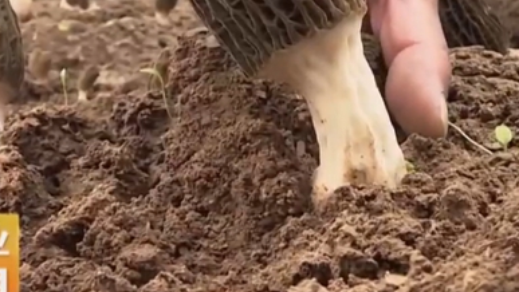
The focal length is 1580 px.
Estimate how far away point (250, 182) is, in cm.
50.8
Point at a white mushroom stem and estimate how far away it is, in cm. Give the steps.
Location: (342, 109)
Endpoints: (314, 36), (372, 184)
Apparent size = √((372 - 314)² + (184 - 36)²) = 159 px
True size ≈ 5.0 cm
Distance = focal length · true size / apparent size = 1580 · 5.0 / 159 = 49.7 cm
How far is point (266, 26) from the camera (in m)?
0.489
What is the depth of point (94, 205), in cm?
51.7
